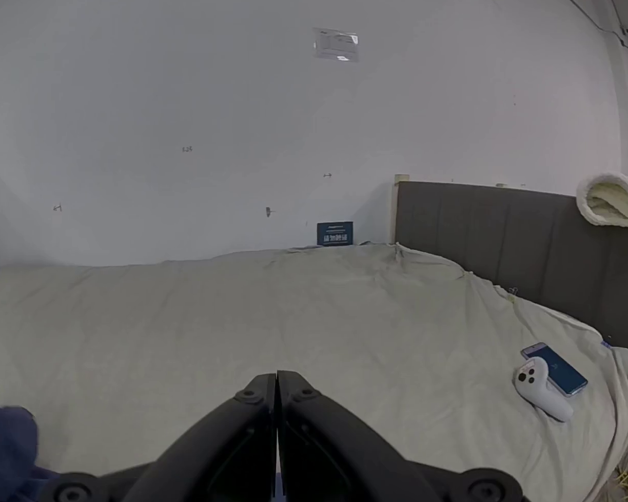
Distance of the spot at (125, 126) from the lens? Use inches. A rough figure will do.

39 in

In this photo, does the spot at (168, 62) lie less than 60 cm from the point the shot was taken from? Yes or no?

no

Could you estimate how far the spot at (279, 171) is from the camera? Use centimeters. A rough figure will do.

122 cm

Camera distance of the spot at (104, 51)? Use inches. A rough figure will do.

34 in

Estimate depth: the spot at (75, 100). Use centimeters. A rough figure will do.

87 cm

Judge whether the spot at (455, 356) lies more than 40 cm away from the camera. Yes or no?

yes

